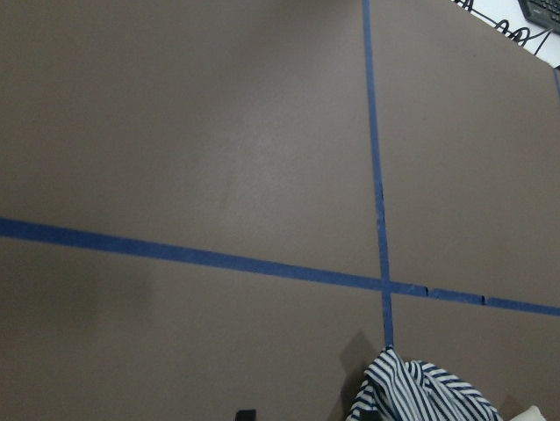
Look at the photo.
(1) distance from camera to the surface at 521,192? Reply in plain English.
Solution: Measured from the camera, the surface at 521,192 is 48.2cm away.
(2) Taking the surface at 385,98 as the closer one, how much farther is the surface at 501,68? Reply in plain English.
Solution: The depth gap between the surface at 385,98 and the farther surface at 501,68 is 14.5cm.
(3) So how far away from us is the surface at 406,86 in this picture? Reply in plain English.
Solution: The camera sees the surface at 406,86 at a depth of 42.8cm.
(4) Hey, which is nearer the camera, the surface at 369,298 or the surface at 89,207? Reply in plain English.
Solution: Of the surface at 89,207 and the surface at 369,298, the one nearer the lens is the surface at 89,207.
